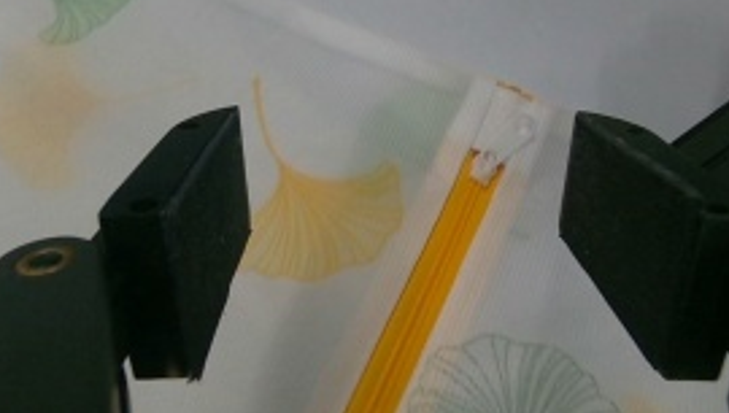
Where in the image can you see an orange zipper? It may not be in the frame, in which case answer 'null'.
<417, 317>

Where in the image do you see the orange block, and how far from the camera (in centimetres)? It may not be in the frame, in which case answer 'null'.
null

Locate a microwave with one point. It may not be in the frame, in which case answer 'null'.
null

